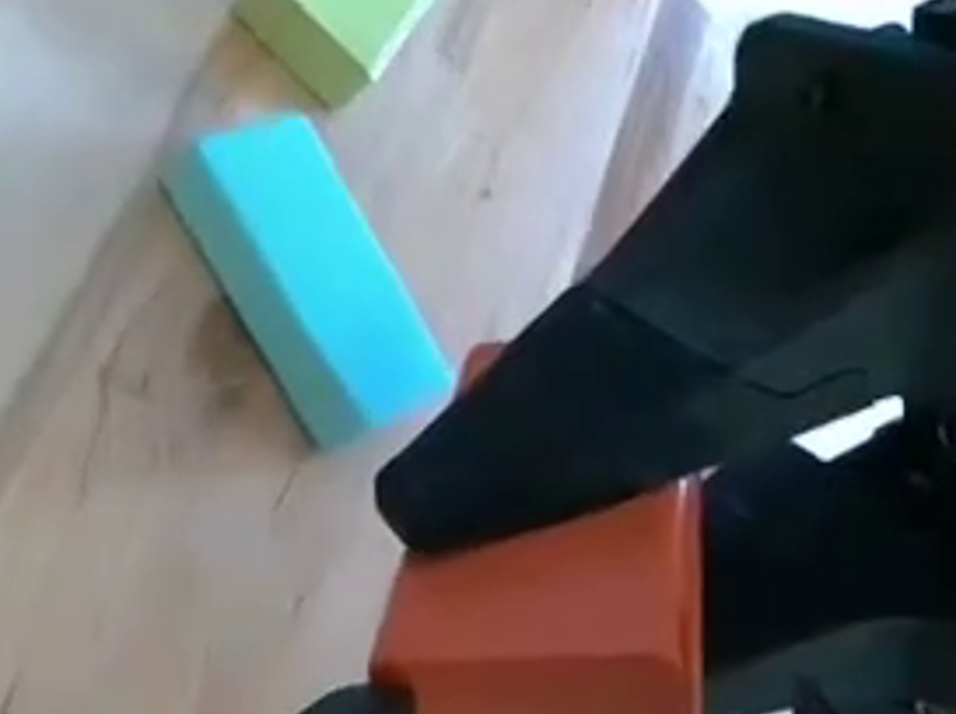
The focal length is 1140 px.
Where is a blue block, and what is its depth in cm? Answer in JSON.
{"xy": [257, 194], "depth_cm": 20.4}
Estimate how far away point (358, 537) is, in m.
0.218
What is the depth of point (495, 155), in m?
0.277
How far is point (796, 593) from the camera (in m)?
0.150
